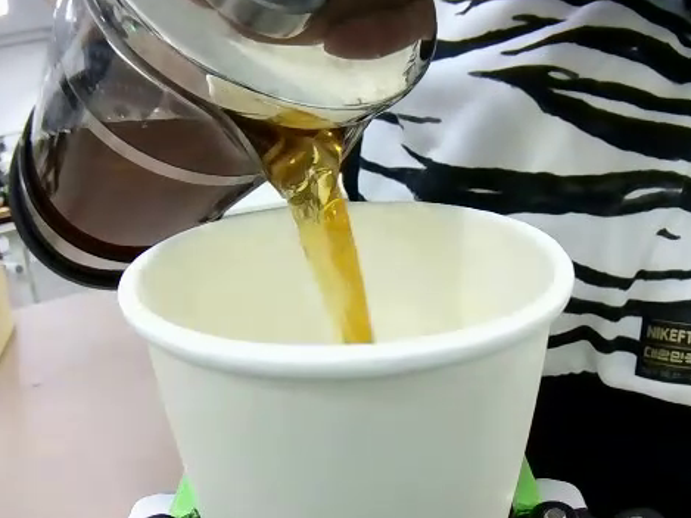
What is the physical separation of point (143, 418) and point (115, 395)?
0.195ft

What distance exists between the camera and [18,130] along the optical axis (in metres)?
5.286

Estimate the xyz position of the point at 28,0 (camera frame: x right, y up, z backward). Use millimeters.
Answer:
(-2790, 2399, -3834)

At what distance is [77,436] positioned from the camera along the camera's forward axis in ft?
1.162

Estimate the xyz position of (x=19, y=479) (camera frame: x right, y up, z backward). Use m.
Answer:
(-0.224, -0.147, -0.298)

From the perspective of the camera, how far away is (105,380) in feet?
1.467

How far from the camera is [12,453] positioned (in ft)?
1.073

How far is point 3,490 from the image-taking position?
11.17 inches

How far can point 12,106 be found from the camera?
519.1 centimetres

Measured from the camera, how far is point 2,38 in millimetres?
4867

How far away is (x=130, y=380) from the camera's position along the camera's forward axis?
44.7 centimetres

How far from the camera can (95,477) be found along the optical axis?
1.000 ft

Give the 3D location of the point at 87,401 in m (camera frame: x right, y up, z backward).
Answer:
(-0.220, -0.119, -0.410)
